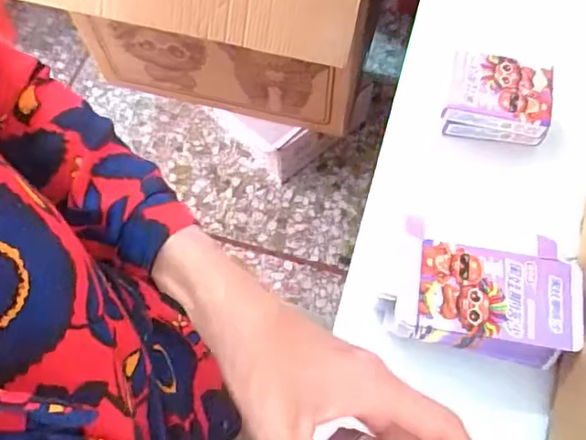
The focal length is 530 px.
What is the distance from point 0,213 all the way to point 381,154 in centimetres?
38.0

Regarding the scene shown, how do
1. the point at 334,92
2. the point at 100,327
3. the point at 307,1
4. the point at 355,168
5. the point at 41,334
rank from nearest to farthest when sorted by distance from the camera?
1. the point at 41,334
2. the point at 100,327
3. the point at 307,1
4. the point at 334,92
5. the point at 355,168

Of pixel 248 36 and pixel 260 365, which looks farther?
pixel 248 36

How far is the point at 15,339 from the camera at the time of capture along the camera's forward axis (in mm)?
212

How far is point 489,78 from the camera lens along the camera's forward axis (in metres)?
0.460

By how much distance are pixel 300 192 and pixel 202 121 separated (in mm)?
284

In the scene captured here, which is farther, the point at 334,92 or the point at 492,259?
the point at 334,92

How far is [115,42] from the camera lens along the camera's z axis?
0.937 meters

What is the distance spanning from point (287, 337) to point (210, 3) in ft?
1.920

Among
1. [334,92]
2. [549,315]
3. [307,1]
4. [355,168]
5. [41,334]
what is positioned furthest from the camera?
[355,168]

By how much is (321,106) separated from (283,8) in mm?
309

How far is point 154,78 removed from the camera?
1023 mm

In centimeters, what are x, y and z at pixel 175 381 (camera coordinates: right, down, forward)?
(-8.7, 12.0, 39.2)

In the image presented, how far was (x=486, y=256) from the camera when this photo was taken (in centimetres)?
38.6

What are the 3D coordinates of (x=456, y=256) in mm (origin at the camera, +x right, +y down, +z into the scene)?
(120, 26, 386)

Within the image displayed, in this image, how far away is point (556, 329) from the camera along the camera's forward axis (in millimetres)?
373

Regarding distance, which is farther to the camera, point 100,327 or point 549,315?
point 549,315

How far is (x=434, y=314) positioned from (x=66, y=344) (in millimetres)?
242

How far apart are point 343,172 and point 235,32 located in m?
0.541

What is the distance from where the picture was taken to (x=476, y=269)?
0.383 metres

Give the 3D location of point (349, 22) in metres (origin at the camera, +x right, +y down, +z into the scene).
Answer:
(0.072, -0.254, 0.676)

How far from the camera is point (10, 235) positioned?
20.8cm

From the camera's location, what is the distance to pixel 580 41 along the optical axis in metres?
0.570
